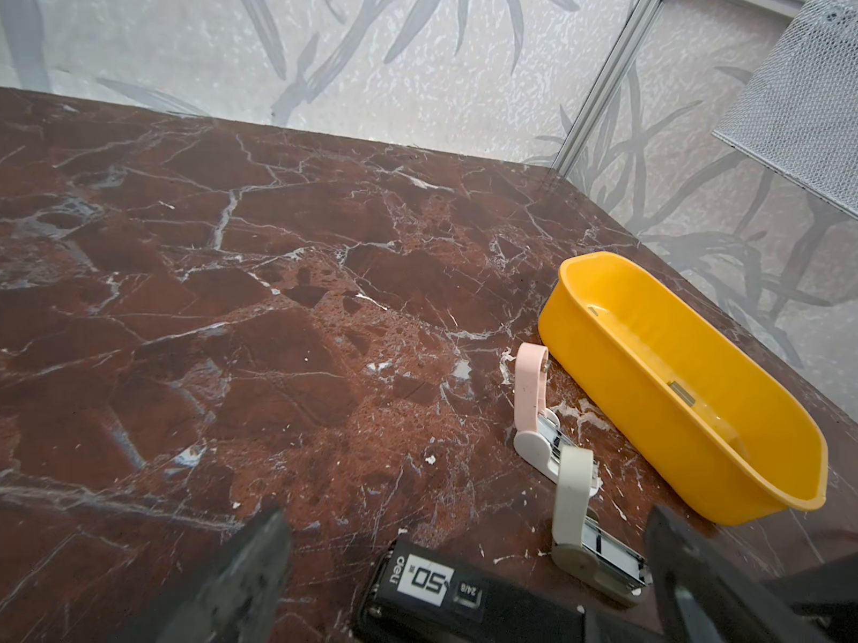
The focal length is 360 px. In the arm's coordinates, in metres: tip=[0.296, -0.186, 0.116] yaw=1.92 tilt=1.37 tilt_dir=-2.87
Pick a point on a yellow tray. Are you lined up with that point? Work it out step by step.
Yellow tray: pixel (658, 396)
Where the gripper would land if it went straight down: (392, 615)
Gap right in the picture: about 0.173 m
Gap up in the picture: about 0.132 m
Picture right, in the arm's axes = (cos(yaw), sin(yaw)) = (cos(1.92), sin(1.92)) = (-0.342, 0.940)
Picture up, in the arm's axes = (-sin(yaw), cos(yaw)) = (-0.940, -0.342)
Move = gap right * picture right + gap up * picture up = 0.173 * (-0.342, 0.940) + 0.132 * (-0.940, -0.342) = (-0.183, 0.117) m
Target = tip + move = (0.296, -0.186) + (-0.183, 0.117) = (0.113, -0.069) m
Length of the move = sqrt((-0.183)^2 + 0.117^2) = 0.217 m
Lined up (within 0.02 m)? 0.217 >= 0.02, so no
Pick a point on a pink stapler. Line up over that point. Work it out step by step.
Pink stapler: pixel (540, 438)
Where the gripper would land if it went straight down: (392, 615)
Gap right in the picture: about 0.087 m
Gap up in the picture: about 0.097 m
Picture right, in the arm's axes = (cos(yaw), sin(yaw)) = (cos(1.92), sin(1.92)) = (-0.342, 0.940)
Picture up, in the arm's axes = (-sin(yaw), cos(yaw)) = (-0.940, -0.342)
Move = gap right * picture right + gap up * picture up = 0.087 * (-0.342, 0.940) + 0.097 * (-0.940, -0.342) = (-0.121, 0.049) m
Target = tip + move = (0.296, -0.186) + (-0.121, 0.049) = (0.175, -0.137) m
Length of the move = sqrt((-0.121)^2 + 0.049^2) = 0.131 m
Lined up to begin with (within 0.02 m)? 0.131 >= 0.02, so no
